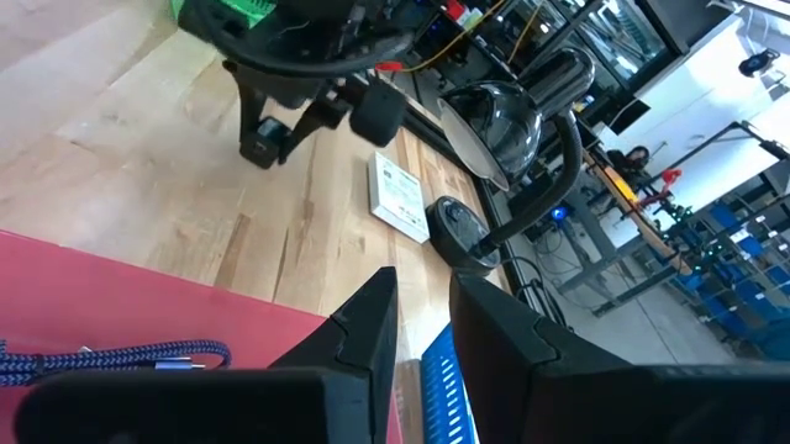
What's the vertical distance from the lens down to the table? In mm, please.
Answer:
240 mm
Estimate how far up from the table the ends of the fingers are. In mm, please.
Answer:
183 mm
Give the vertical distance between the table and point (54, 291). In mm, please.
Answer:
40 mm
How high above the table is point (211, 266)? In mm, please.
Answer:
0 mm
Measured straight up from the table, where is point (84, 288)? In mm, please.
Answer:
48 mm
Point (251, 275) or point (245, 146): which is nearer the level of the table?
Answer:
point (251, 275)
